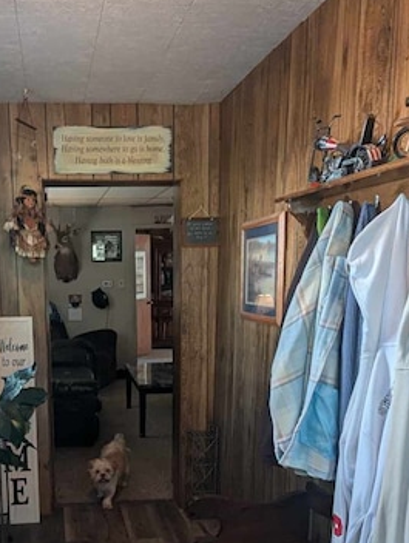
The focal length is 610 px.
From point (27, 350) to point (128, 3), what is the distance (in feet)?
6.15

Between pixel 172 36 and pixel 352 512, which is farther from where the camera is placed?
pixel 172 36

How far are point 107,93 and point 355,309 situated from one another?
216cm

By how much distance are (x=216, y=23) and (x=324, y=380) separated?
1491 mm

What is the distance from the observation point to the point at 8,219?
3452 millimetres

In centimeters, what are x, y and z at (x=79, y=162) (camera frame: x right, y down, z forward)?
(-74, -61, 360)

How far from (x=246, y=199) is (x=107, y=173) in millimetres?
861

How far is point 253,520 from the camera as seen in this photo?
2.12 metres

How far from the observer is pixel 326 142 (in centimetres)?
218

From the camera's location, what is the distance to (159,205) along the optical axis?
786cm

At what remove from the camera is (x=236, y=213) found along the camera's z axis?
347cm

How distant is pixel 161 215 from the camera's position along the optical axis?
26.0 ft

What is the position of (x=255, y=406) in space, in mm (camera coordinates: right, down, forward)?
(241, 676, 3006)

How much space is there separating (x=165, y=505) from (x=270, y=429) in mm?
1973

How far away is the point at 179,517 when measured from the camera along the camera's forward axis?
141 inches

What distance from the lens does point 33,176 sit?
3534 millimetres

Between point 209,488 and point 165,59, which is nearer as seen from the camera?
point 165,59

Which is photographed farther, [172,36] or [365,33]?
[172,36]

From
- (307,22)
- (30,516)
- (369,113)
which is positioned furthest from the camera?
(30,516)

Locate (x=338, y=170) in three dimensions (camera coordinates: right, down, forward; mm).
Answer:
(412, -302, 2131)

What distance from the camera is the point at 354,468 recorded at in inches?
65.9

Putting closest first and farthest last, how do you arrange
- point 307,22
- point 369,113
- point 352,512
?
point 352,512, point 369,113, point 307,22

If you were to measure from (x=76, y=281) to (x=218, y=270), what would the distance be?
4414 millimetres
